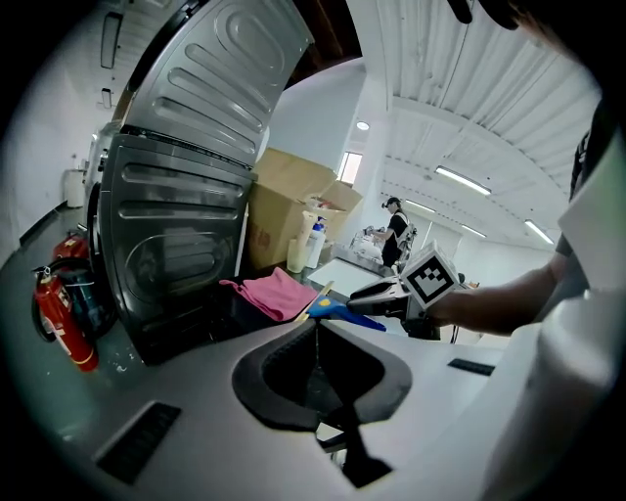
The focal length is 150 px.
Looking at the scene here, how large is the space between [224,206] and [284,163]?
1.217 ft

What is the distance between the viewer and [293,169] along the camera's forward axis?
65.0 cm

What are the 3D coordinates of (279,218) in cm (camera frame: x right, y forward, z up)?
(-14.1, 60.6, 12.7)

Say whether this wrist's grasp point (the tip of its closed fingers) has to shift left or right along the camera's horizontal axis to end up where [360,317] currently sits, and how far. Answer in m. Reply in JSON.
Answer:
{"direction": "right", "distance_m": 0.093}

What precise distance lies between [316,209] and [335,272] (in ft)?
0.909

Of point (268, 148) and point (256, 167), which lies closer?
point (256, 167)

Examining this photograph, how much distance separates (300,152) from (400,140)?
2.305 meters

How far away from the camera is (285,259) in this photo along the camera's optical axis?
0.702 m

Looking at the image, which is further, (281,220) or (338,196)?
(338,196)

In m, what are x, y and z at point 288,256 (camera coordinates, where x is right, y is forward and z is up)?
(-0.082, 0.485, -0.027)

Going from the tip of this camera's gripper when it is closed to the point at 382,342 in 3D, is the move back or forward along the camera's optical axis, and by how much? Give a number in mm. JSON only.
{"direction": "back", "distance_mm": 48}

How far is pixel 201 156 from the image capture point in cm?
33.6

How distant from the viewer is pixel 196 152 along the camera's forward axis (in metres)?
0.315

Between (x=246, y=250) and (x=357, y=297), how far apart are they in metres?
0.633

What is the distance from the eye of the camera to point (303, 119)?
1.204 m

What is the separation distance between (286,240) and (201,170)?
0.416m

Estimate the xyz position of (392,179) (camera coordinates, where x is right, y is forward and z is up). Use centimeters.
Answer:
(233.7, 378.7, 203.3)

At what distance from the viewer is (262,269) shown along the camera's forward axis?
1.431 feet

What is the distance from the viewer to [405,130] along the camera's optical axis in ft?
6.074

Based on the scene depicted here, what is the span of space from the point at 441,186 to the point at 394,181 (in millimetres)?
1372

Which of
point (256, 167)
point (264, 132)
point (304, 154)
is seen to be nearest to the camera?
point (264, 132)

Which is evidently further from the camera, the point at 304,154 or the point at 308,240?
the point at 304,154

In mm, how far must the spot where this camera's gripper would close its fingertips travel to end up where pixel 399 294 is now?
177

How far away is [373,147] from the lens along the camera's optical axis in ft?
5.722

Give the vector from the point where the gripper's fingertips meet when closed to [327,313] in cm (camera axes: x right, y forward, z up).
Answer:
(2.2, 18.8, -8.5)

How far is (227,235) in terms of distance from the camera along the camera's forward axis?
21.94 inches

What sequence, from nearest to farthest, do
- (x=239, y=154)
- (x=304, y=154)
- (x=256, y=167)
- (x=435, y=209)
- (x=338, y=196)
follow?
(x=239, y=154) < (x=256, y=167) < (x=338, y=196) < (x=304, y=154) < (x=435, y=209)
